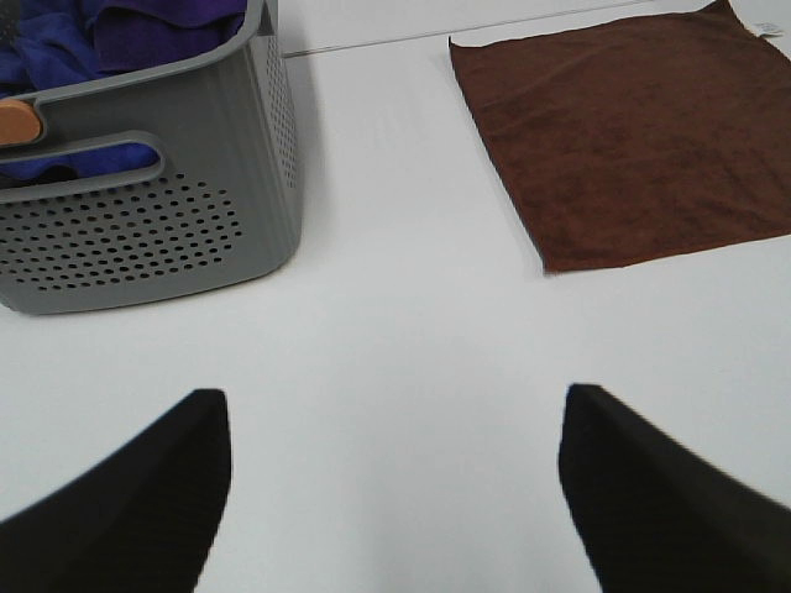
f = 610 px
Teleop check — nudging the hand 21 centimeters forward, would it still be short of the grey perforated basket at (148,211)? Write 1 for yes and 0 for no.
1
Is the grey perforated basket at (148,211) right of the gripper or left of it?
left
